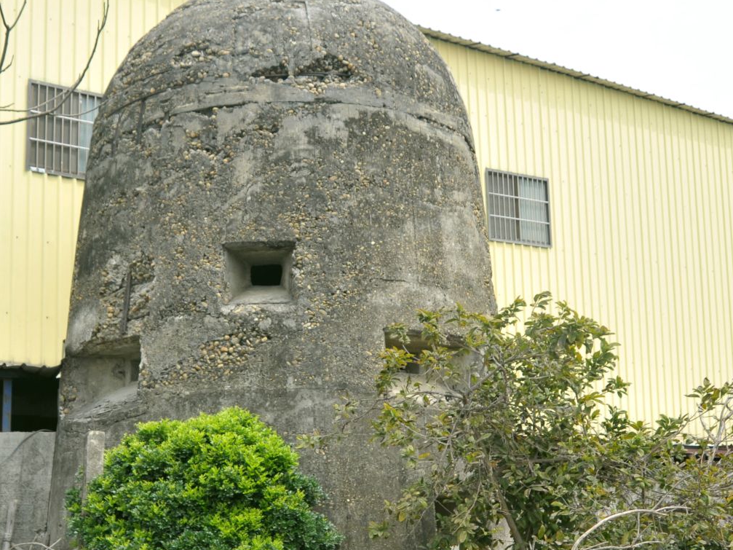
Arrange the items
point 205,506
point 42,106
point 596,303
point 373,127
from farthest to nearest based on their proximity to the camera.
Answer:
point 596,303 > point 42,106 > point 373,127 > point 205,506

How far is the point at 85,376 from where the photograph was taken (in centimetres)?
939

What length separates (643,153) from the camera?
1684 centimetres

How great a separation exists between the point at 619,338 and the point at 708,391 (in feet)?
22.5

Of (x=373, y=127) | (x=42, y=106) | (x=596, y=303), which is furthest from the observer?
(x=596, y=303)

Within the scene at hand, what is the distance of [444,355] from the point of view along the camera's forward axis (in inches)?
338

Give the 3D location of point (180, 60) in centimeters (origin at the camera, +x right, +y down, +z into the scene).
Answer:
(-153, -176, 941)

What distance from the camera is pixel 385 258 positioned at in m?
8.99

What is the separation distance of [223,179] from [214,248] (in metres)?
0.56

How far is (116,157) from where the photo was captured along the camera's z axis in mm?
9450

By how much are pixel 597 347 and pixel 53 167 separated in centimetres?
646

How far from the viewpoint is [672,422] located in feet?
30.3

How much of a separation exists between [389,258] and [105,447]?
2.65m

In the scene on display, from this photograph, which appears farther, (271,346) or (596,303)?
(596,303)

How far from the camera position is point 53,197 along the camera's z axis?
11191 millimetres

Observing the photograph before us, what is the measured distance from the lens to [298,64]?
9.27 meters

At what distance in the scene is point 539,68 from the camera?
1565 cm

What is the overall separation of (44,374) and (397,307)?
3776mm

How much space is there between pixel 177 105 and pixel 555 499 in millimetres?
4272

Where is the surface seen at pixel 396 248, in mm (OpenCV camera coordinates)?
(228, -202, 9066)

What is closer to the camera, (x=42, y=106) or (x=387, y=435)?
(x=387, y=435)

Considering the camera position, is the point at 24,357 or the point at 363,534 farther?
the point at 24,357

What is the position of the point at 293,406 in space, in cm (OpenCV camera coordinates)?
(-55, 99, 852)
